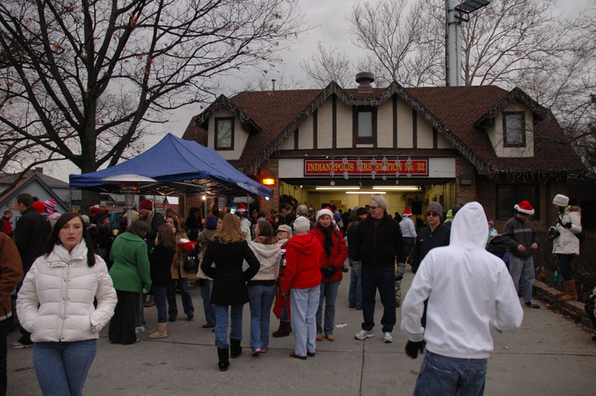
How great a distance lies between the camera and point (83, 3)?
12.9 metres

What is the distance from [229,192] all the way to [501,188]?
10.4 meters

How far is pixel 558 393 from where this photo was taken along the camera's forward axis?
452 centimetres

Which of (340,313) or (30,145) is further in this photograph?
(30,145)

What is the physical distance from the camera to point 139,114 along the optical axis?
14.8 meters

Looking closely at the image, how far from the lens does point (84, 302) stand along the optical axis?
10.8 feet

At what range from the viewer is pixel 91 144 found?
46.8ft

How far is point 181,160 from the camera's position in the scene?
10.6 meters

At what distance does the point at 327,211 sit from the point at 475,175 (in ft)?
41.5

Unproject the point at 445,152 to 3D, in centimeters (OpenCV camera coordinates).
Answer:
(559, -174, 1734)

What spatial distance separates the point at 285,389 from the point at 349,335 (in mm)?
2171

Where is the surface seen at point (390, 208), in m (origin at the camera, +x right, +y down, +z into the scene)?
(4.72, 0.55, 23.23)

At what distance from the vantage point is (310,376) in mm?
5027

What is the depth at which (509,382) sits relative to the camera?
4.81 metres

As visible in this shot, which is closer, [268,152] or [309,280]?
[309,280]

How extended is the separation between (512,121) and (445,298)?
54.5ft

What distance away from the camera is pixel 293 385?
4.76m

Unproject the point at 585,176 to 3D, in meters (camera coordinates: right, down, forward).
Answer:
(10.58, -0.78, 16.77)

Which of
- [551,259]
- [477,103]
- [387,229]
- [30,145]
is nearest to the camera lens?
[387,229]

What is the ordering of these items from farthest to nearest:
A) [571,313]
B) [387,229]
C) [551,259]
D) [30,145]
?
[30,145] → [551,259] → [571,313] → [387,229]

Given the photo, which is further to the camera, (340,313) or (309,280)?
(340,313)

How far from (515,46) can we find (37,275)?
30261mm

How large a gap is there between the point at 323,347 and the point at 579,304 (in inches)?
175
